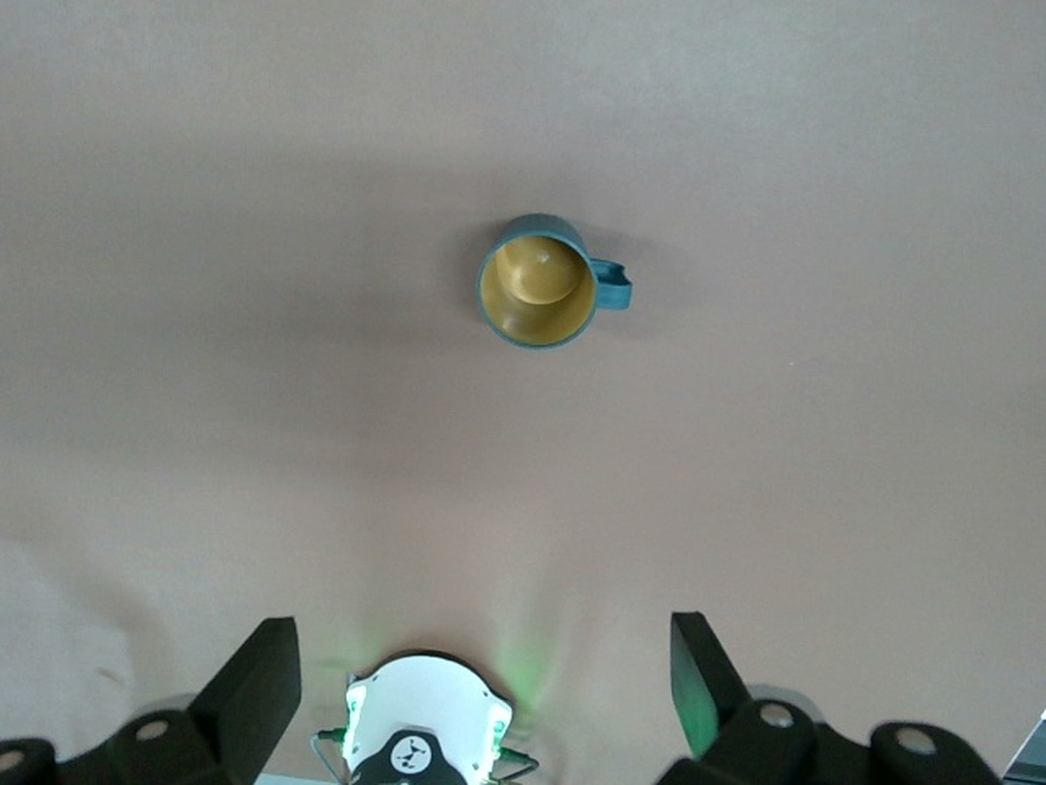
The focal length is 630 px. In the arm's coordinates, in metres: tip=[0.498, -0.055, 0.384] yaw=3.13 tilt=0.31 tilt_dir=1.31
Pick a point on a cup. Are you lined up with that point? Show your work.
Cup: pixel (543, 287)
Where the gripper would land: (544, 281)
Error right in the image ≈ -0.001 m
Error up in the image ≈ -0.004 m
Image right, in the arm's axes = (cos(yaw), sin(yaw)) = (cos(3.13), sin(3.13)) = (-1.000, 0.012)
Image up, in the arm's axes = (-sin(yaw), cos(yaw)) = (-0.012, -1.000)
Move = error right × image right + error up × image up = -0.001 × (-1.000, 0.012) + (-0.004) × (-0.012, -1.000) = (0.001, 0.004) m
New position = tip + move = (0.498, -0.055) + (0.001, 0.004) = (0.499, -0.051) m
Distance to move = √(0.001² + 0.004²) = 0.004 m
Lined up (within 0.02 m)? 0.004 < 0.02, so yes
